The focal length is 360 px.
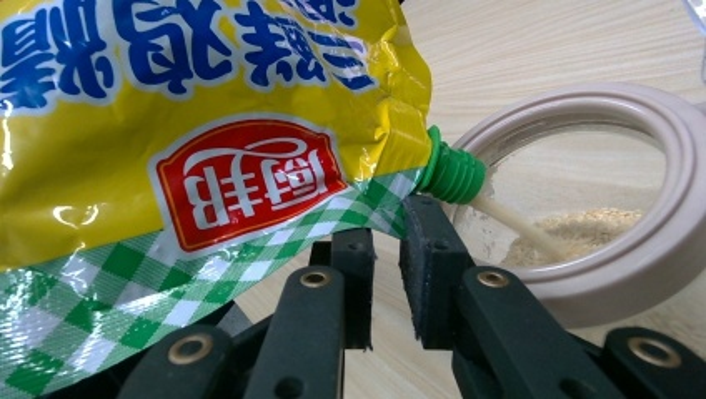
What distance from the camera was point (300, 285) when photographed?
0.233 ft

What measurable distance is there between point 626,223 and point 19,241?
0.22m

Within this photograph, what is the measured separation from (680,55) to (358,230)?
0.24m

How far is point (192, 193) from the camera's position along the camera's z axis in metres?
0.09

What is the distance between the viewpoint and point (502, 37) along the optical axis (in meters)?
0.35

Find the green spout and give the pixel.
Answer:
[450,175]

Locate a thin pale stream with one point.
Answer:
(520, 226)

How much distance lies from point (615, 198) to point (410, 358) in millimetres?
132

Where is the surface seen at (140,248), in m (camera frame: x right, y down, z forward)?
(-0.049, 0.011, 0.083)

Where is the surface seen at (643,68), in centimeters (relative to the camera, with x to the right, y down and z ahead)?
(17.7, -8.0, 21.8)

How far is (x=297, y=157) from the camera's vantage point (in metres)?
0.10

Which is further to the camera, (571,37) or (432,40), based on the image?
(432,40)

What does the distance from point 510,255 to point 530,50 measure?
202mm

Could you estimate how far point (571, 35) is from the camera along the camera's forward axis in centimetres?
28.2

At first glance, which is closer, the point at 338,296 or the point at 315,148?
the point at 338,296

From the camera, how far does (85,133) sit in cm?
7.7

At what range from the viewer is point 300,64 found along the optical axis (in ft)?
0.29

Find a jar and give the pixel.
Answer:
(610,275)

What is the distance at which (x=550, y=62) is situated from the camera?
10.92 inches

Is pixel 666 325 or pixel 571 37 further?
pixel 571 37
